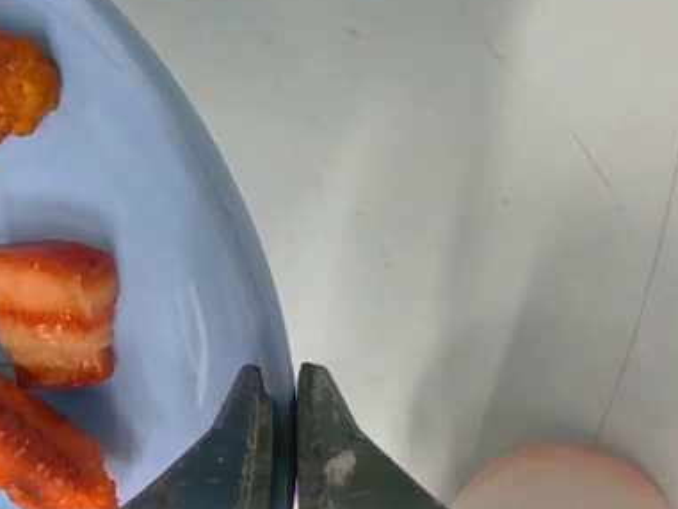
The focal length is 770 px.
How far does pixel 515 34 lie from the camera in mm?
276

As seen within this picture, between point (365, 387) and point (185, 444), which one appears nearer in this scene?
point (185, 444)

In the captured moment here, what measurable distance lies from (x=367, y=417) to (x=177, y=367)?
0.172m

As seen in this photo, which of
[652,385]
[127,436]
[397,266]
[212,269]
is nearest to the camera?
[212,269]

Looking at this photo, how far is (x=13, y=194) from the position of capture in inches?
6.47

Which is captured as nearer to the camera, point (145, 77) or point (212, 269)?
point (145, 77)

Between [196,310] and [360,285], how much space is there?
16.3 cm

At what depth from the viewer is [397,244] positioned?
0.302 meters

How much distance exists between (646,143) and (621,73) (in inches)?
0.98

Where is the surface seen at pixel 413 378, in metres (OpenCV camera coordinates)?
(0.030, 0.050, 0.309)

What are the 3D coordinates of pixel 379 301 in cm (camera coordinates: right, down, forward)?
(1.6, 1.9, 30.8)

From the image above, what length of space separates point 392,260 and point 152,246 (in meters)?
0.163

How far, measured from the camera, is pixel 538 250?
28.5 cm

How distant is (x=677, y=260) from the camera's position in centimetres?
27.0

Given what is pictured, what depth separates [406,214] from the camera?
0.981 feet

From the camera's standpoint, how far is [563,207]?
0.280 meters

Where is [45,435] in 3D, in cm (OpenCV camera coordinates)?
(-6.5, 4.0, 16.4)

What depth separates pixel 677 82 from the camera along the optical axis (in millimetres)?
262

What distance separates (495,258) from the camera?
0.953 feet

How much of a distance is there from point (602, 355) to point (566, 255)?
3.9cm

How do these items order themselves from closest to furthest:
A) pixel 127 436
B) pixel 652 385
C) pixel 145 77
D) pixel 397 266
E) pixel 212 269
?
1. pixel 145 77
2. pixel 212 269
3. pixel 127 436
4. pixel 652 385
5. pixel 397 266

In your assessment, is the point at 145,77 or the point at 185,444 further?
the point at 185,444

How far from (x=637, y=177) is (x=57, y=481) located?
0.211 meters
